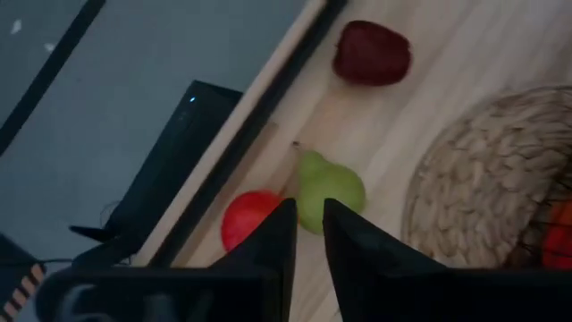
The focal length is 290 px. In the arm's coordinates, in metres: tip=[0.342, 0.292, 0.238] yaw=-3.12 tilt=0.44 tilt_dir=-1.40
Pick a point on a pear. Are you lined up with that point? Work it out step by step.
Pear: at (329, 190)
Where the gripper would land: (312, 198)
Error right in the image ≈ 0.017 m
Error up in the image ≈ 0.008 m
Image right, in the arm's axes = (cos(yaw), sin(yaw)) = (cos(-3.12), sin(-3.12)) = (-1.000, -0.022)
Image up, in the arm's axes = (-sin(yaw), cos(yaw)) = (0.022, -1.000)
Move = error right × image right + error up × image up = 0.017 × (-1.000, -0.022) + 0.008 × (0.022, -1.000) = (-0.017, -0.008) m
New position = tip + move = (0.342, 0.292) + (-0.017, -0.008) = (0.325, 0.284) m
Length of the move = √((-0.017)² + (-0.008)²) = 0.019 m
Lined up (within 0.02 m)? 0.019 < 0.02, so yes
